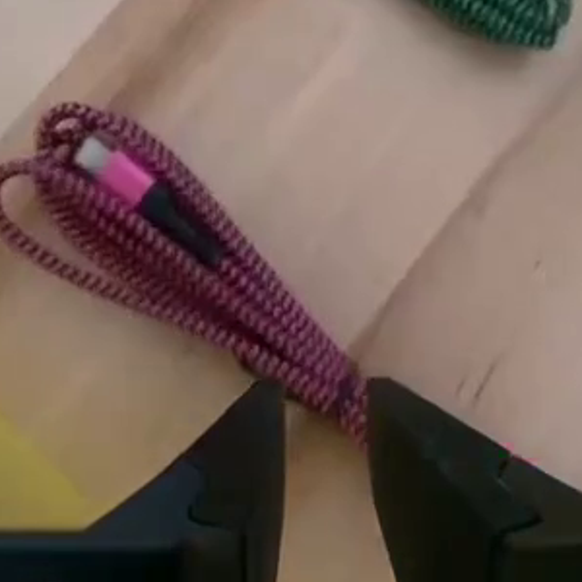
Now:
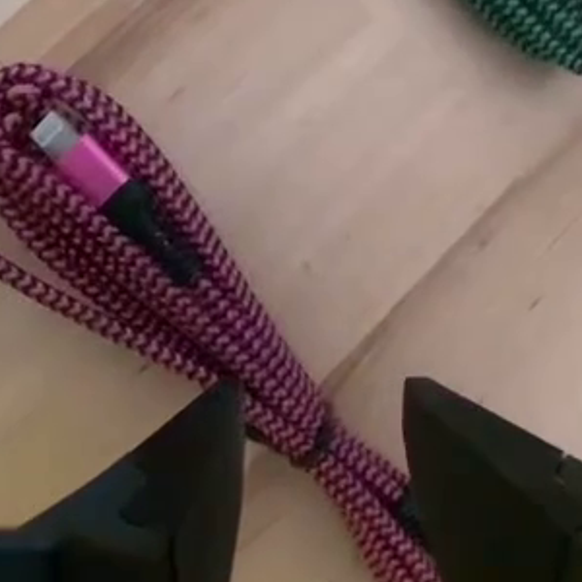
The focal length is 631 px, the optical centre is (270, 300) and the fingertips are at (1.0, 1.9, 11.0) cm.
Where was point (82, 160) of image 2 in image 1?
[117, 171]
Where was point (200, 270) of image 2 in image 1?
[223, 253]
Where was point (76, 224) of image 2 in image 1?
[117, 222]
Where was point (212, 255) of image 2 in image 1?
[231, 240]
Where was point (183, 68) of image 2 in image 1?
[196, 93]
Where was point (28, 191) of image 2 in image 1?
[76, 200]
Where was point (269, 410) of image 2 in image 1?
[298, 370]
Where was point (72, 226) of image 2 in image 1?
[114, 224]
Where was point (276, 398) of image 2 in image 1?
[304, 358]
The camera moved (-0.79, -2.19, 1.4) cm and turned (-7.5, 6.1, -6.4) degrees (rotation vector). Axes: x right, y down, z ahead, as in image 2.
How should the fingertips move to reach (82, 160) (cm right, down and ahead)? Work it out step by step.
Match in image 1: (117, 171)
Lens distortion: small
Corrected for the turn = (117, 171) rotated by (7.5, -6.1, 6.4) degrees = (58, 55)
Parallax in y = 55 − 160 = -105 px
Pixels from centre = 55 − 300 = -245 px
Depth = (focal length × move down − pixels from centre × move ahead) ÷ parallax = (631 × (-2.19) − (-245) × 1.4) ÷ (-105) = (-1381.89 − (-343)) ÷ (-105) = -1038.89 ÷ (-105) = 9.9 cm
Right of the camera = (x − centre x) × depth ÷ focal length = (82 − 270) × 9.9 ÷ 631 = -2.9 cm
Down from the camera = (y − centre y) × depth ÷ focal length = (160 − 300) × 9.9 ÷ 631 = -2.2 cm
From the fingertips = (right, down, depth) − fingertips = (-2.9, -2.2, 9.9) − (1.0, 1.9, 11.0) = (-3.9, -4.1, -1.1) cm
Between the fingers? no
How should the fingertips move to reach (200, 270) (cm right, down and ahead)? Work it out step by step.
Match in image 1: (223, 253)
Lens distortion: small
Corrected for the turn = (223, 253) rotated by (7.5, -6.1, 6.4) degrees = (164, 159)
Parallax in y = 159 − 270 = -111 px
Pixels from centre = 159 − 300 = -141 px
Depth = (focal length × move down − pixels from centre × move ahead) ÷ parallax = (631 × (-2.19) − (-141) × 1.4) ÷ (-111) = (-1381.89 − (-197.4)) ÷ (-111) = -1184.49 ÷ (-111) = 10.7 cm
Right of the camera = (x − centre x) × depth ÷ focal length = (200 − 270) × 10.7 ÷ 631 = -1.2 cm
Down from the camera = (y − centre y) × depth ÷ focal length = (270 − 300) × 10.7 ÷ 631 = -0.5 cm
From the fingertips = (right, down, depth) − fingertips = (-1.2, -0.5, 10.7) − (1.0, 1.9, 11.0) = (-2.2, -2.4, -0.3) cm
Between the fingers? no
